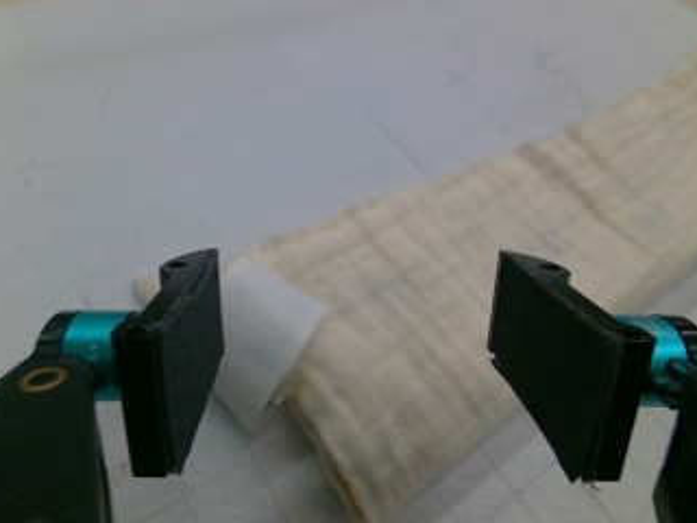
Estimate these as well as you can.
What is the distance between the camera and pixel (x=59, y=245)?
Approx. 155 millimeters.
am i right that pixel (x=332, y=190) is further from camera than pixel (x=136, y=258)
Yes.
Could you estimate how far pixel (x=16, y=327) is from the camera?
Approx. 135 millimeters.
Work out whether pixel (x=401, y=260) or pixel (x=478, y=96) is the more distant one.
Pixel (x=478, y=96).
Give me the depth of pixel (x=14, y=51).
Approx. 210 millimeters.
